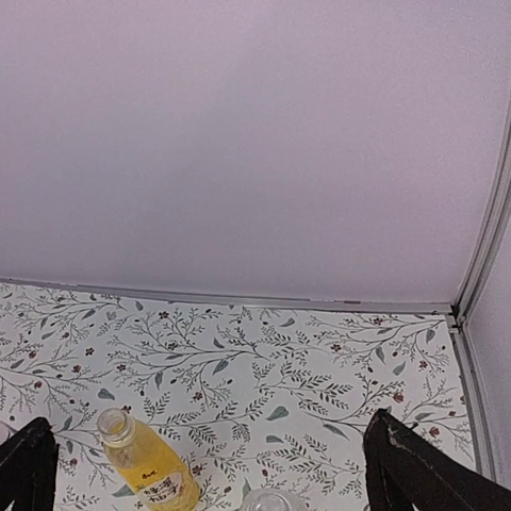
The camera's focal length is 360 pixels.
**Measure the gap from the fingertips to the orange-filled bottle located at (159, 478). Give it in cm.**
23.8

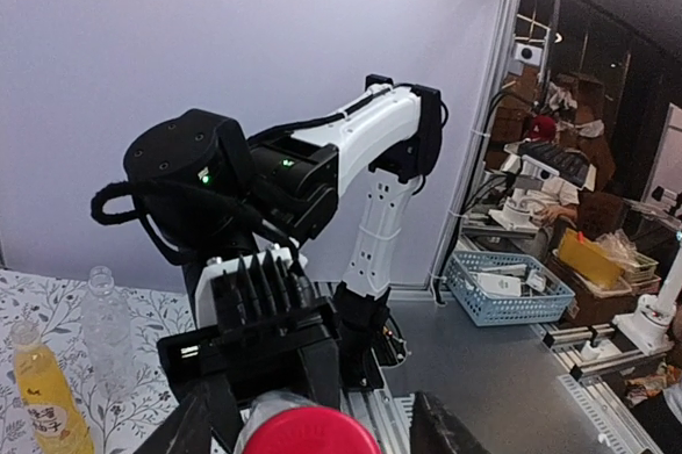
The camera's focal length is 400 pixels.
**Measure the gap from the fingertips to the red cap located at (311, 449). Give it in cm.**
2.8

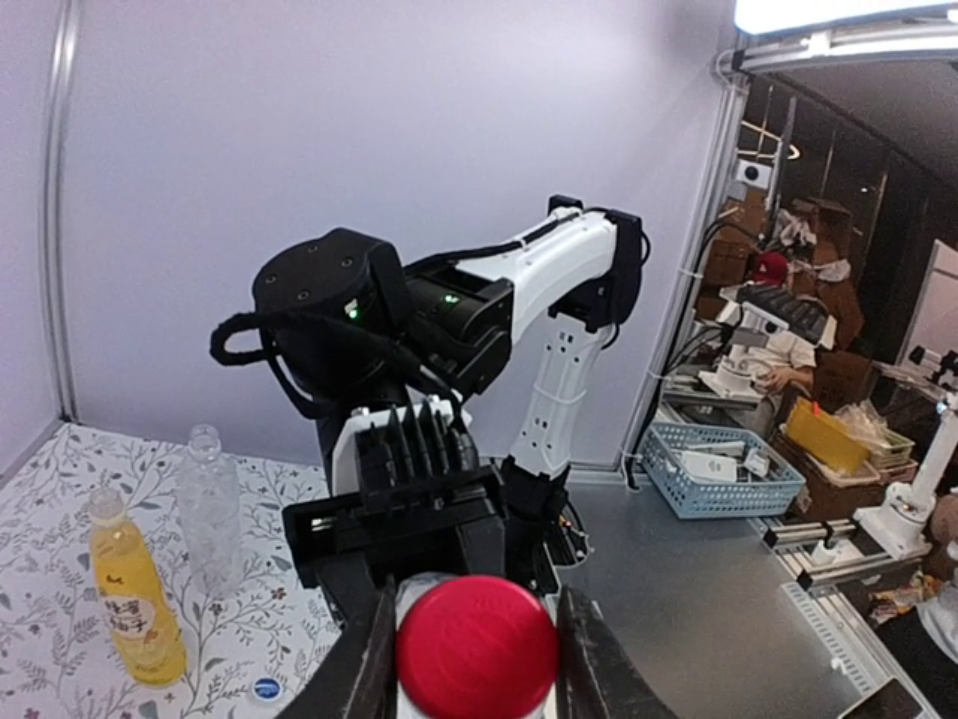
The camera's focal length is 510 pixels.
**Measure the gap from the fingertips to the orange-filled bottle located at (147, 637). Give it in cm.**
40.9

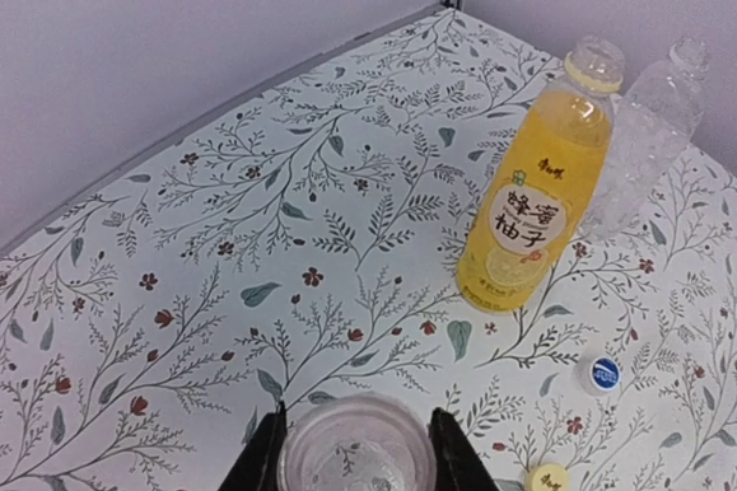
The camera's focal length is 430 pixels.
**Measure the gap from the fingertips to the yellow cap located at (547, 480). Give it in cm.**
23.0

